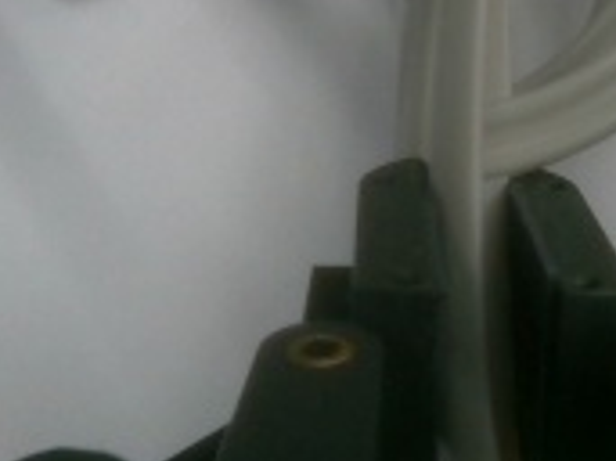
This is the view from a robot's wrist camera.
Operator: Is the point at (x=437, y=369) less than 16 cm away from where the picture was taken? Reply YES or NO.
Robot: YES
Operator: The point at (x=484, y=329) is how far from the camera?
Robot: Somewhere near 8.9 cm.
Operator: Please tell me the depth of the point at (x=153, y=379) as seen from the camera.
Robot: 14.2 cm from the camera.
Operator: the depth at the point at (x=109, y=5)?
Robot: The camera is 15.7 cm from the point at (x=109, y=5).
Operator: Give an estimate of the distance between the point at (x=138, y=243) and the point at (x=326, y=225).
Robot: Approximately 3.4 cm.
Operator: What's the depth of the point at (x=437, y=455) in this frame?
Robot: Approximately 8.4 cm.
Operator: Tell me the distance between the point at (x=109, y=5) and the point at (x=153, y=379).
Robot: Close to 7.3 cm.
Operator: Please give distance of the point at (x=484, y=329) from the point at (x=437, y=455).
Robot: It comes to 1.5 cm.
